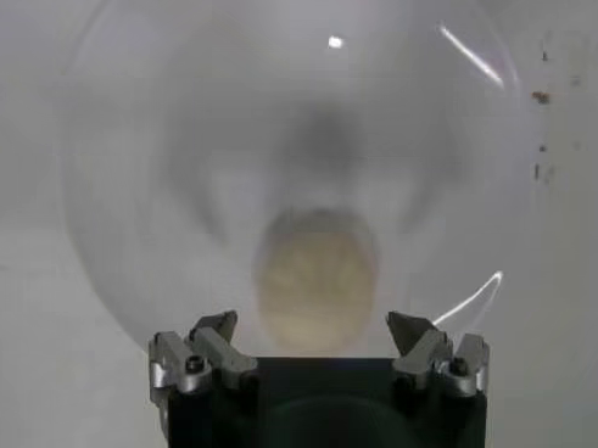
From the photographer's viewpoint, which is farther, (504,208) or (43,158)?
(504,208)

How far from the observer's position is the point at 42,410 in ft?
0.89

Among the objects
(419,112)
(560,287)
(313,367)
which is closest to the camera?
(313,367)

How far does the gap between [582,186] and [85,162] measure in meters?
0.36

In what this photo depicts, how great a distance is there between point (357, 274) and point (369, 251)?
1.9 centimetres

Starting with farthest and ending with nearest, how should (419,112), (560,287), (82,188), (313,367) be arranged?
(560,287) > (419,112) > (82,188) > (313,367)

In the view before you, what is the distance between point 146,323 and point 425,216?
8.41 inches

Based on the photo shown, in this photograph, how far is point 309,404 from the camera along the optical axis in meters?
0.14

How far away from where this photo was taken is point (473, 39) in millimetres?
277

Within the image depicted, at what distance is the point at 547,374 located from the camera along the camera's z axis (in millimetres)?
317

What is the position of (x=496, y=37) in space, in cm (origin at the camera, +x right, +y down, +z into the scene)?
(14.5, -13.8, 29.4)

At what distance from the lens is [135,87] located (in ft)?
0.84

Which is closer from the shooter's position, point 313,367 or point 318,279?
point 313,367

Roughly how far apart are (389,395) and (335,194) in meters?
0.17

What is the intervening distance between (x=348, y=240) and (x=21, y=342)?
0.778 ft

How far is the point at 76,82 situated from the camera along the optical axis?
243 millimetres

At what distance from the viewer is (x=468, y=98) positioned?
11.27 inches

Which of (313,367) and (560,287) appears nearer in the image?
(313,367)

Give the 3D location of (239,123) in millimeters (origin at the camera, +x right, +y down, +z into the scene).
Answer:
(-41, -69, 274)

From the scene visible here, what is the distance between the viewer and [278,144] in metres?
0.28

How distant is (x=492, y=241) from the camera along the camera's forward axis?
0.30 metres

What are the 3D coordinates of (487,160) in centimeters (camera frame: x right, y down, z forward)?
(13.9, -4.7, 29.3)

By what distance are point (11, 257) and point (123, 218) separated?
8.0 centimetres
